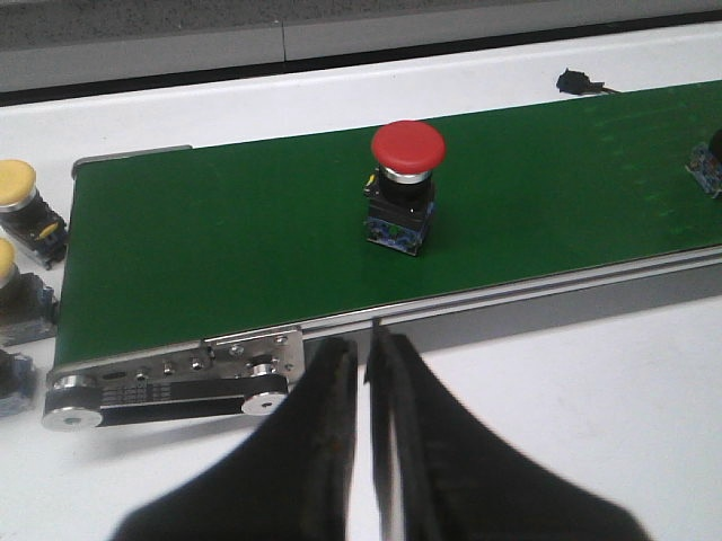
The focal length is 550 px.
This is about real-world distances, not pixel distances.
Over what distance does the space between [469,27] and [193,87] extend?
28.4cm

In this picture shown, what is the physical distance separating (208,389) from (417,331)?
5.06 inches

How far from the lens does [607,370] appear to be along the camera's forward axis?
0.368m

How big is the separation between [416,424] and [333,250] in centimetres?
26.1

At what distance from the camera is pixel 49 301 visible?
372mm

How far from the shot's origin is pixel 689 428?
34.5 cm

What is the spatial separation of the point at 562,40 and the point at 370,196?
1.359 ft

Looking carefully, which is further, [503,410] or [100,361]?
[503,410]

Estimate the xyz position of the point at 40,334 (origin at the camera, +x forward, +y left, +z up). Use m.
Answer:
(0.370, 0.213, -0.059)

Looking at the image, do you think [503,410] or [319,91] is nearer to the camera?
[503,410]

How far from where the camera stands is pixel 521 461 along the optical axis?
0.228 feet

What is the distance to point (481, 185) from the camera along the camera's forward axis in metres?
0.373

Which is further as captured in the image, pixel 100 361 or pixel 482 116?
pixel 482 116

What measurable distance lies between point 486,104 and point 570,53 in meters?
0.129

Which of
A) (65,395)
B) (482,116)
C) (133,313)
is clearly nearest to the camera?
(65,395)

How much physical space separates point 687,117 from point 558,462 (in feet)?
0.886

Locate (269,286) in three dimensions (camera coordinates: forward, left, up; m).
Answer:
(0.321, 0.054, -0.024)

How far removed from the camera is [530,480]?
6.5cm

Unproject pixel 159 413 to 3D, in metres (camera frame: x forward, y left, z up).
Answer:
(0.300, 0.109, -0.090)

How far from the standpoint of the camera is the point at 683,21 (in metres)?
0.630

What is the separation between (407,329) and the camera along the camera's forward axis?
1.109ft

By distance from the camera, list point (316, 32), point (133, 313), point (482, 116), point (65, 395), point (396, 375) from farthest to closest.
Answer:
point (316, 32) > point (482, 116) > point (133, 313) > point (65, 395) > point (396, 375)

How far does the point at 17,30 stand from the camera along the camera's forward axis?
46.4cm
